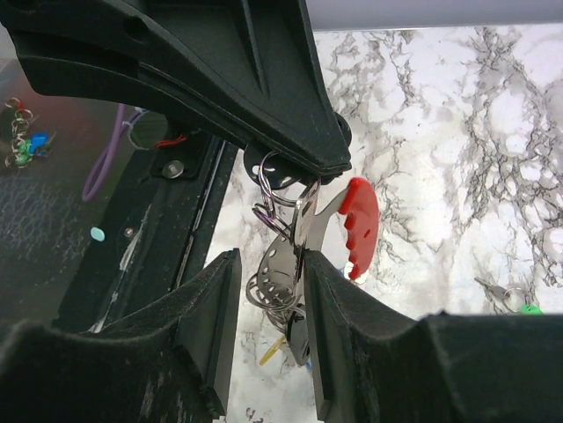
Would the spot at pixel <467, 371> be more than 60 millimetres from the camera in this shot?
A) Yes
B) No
B) No
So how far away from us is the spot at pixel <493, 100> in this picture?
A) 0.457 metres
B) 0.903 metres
A) 0.457 metres
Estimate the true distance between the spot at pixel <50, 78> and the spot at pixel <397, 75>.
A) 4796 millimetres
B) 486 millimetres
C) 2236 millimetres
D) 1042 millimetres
B) 486 millimetres
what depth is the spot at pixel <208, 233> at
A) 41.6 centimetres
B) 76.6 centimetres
A) 41.6 centimetres
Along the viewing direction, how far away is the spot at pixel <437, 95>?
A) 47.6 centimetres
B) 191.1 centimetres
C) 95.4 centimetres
A) 47.6 centimetres
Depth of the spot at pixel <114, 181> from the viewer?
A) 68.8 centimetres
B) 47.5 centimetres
B) 47.5 centimetres
